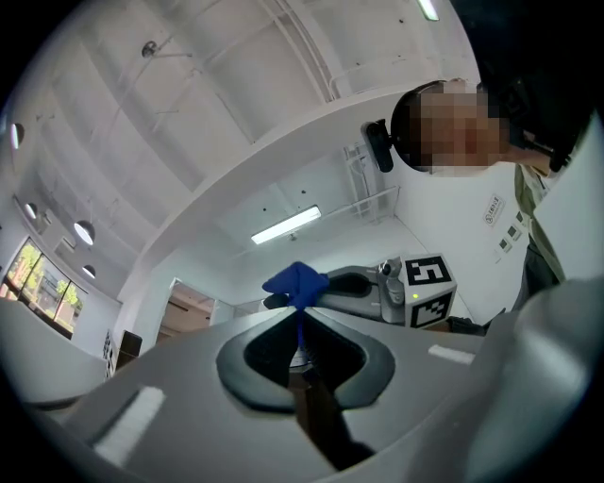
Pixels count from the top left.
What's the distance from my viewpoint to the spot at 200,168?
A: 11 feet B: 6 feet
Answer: B
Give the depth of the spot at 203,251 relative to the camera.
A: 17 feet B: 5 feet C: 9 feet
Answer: C
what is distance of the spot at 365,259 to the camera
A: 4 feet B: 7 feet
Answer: B
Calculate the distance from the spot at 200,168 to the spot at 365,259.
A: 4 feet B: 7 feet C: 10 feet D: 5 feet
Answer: C
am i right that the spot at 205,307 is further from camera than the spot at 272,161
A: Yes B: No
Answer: A
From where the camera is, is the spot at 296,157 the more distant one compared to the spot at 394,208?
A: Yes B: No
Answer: B
